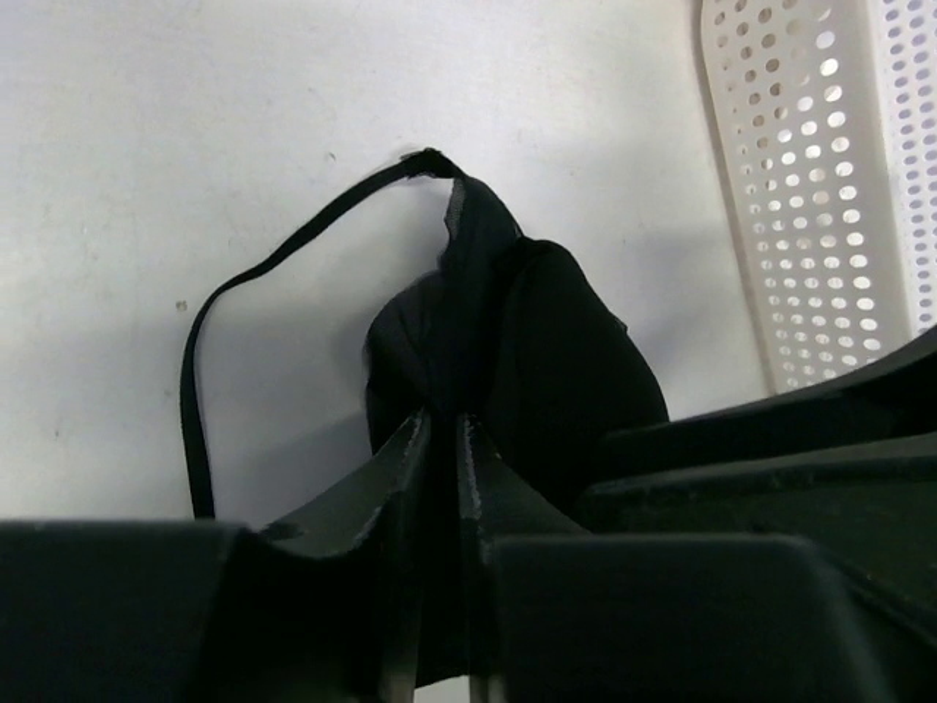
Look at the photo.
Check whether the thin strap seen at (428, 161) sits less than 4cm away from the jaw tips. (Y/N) N
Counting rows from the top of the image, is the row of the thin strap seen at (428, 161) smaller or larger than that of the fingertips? smaller
